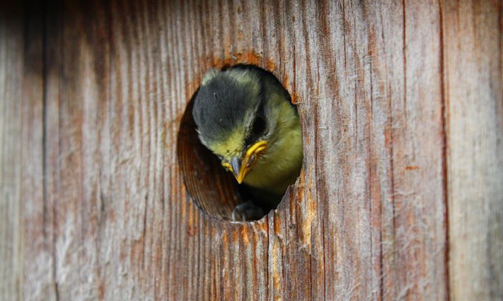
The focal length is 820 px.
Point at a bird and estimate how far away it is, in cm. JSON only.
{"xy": [250, 133], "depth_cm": 16.0}
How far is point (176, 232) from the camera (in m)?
0.152
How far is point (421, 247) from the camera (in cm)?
12.7
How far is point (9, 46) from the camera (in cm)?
16.9
